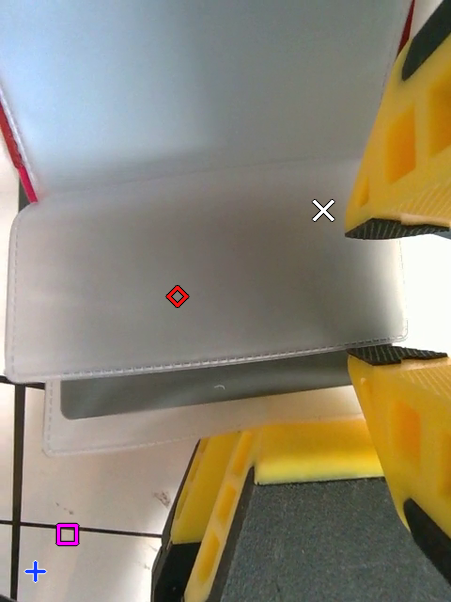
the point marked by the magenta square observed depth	19.9 centimeters
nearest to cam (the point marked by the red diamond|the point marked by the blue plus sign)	The point marked by the red diamond
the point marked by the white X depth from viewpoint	10.3 centimeters
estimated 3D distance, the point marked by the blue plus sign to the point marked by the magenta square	4.4 centimeters
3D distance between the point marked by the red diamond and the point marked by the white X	4.7 centimeters
